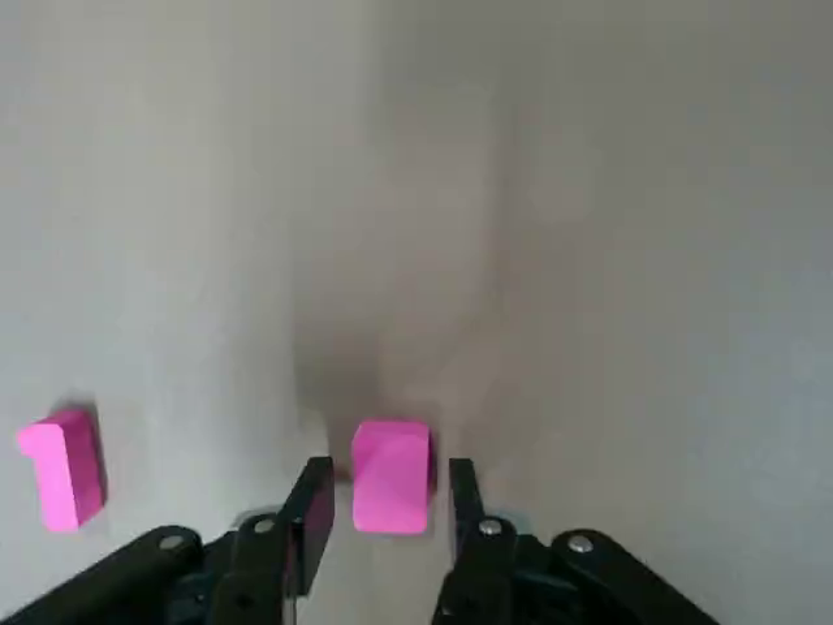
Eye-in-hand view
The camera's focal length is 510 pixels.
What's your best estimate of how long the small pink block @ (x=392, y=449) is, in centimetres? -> 3.5 centimetres
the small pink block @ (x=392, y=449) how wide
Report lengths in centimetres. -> 2.3 centimetres
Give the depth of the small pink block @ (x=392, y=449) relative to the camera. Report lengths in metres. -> 0.154 metres
